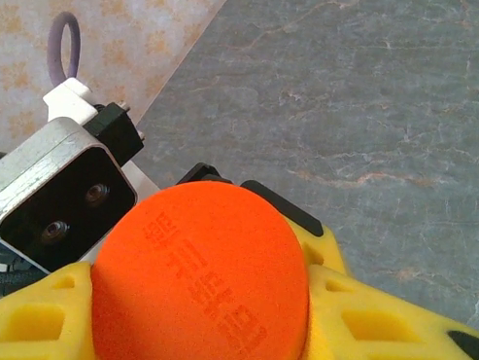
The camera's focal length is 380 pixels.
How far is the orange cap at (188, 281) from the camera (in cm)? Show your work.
Physical size ≈ 4.5 cm
Edge pixels: (92, 281), (306, 281)
Apparent size = 306 - 92 = 214 px
Depth = focal length · physical size / apparent size = 380 · 4.5 / 214 = 8.0 cm
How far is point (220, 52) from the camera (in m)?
0.710
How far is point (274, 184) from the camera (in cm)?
51.5
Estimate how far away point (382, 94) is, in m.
0.479
